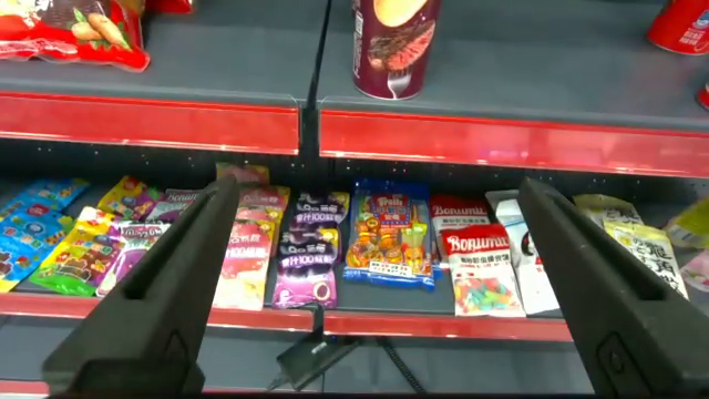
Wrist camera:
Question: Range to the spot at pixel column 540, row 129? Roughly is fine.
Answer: 31 centimeters

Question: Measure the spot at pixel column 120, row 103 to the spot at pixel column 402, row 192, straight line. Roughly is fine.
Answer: 54 centimeters

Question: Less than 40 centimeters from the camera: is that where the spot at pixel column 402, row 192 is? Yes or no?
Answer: no

